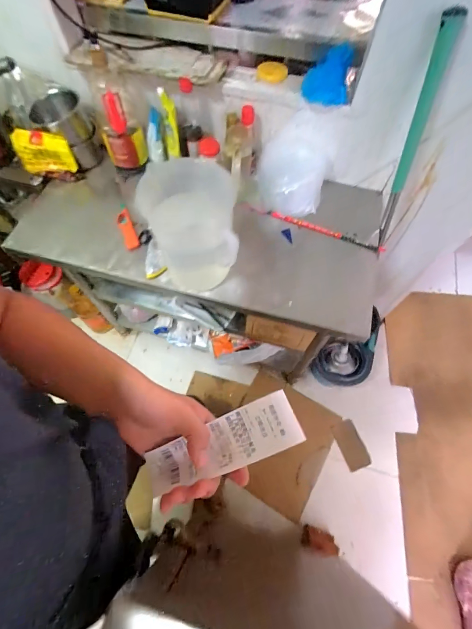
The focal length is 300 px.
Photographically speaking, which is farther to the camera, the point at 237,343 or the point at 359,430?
the point at 359,430

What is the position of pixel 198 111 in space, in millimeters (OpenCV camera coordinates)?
(-108, -585, 877)

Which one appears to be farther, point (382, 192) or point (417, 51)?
point (382, 192)

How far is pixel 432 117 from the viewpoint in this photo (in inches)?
29.26

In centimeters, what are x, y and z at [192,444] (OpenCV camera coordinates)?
(-4.2, 12.6, 29.7)

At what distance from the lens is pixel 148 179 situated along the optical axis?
0.667 meters

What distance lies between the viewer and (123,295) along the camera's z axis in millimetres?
1132

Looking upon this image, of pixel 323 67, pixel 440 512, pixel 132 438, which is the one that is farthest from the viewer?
pixel 440 512

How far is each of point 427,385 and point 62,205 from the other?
1.666 m

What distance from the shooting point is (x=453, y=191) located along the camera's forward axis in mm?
894

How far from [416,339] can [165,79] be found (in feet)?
4.805

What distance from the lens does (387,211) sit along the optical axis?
2.899 feet

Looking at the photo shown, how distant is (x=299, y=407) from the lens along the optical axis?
55.94 inches

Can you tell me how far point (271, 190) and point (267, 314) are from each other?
34.7 cm

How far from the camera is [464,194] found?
89.2 centimetres

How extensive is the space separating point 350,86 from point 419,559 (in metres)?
1.650

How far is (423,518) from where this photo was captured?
1268 mm

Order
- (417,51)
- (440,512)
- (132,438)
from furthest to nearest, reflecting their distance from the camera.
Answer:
(440,512) → (417,51) → (132,438)

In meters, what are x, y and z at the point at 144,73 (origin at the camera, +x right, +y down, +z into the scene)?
(-0.241, -0.631, 0.799)

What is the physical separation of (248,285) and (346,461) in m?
1.034

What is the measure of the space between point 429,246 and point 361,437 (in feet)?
2.881

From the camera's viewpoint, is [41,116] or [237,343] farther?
[237,343]

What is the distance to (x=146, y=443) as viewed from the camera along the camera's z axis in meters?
0.337
